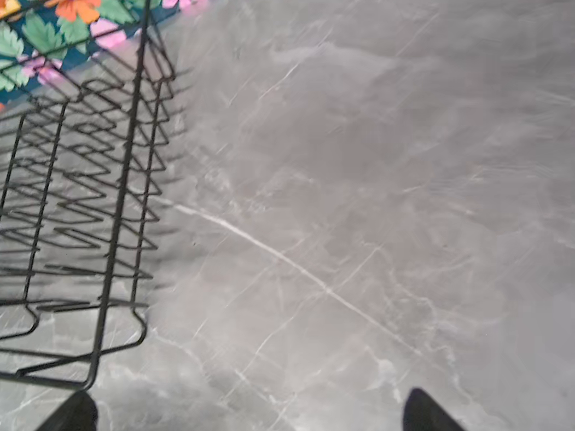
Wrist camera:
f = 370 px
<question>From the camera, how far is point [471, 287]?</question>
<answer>That's 27.5 centimeters.</answer>
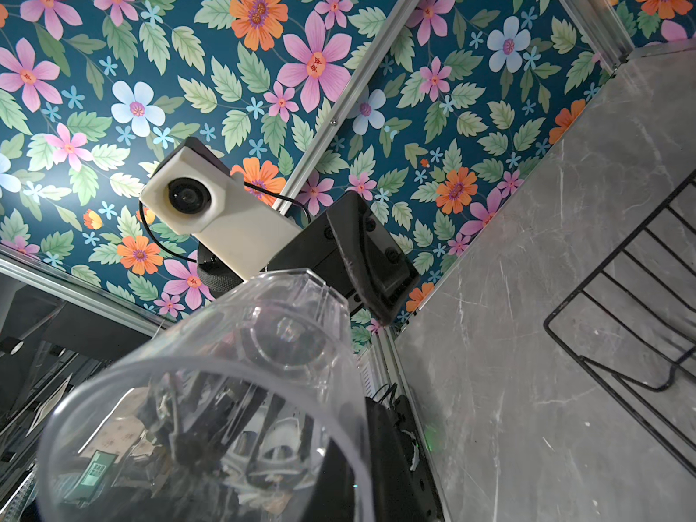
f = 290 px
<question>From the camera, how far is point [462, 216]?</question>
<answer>That's 68.6 centimeters.</answer>
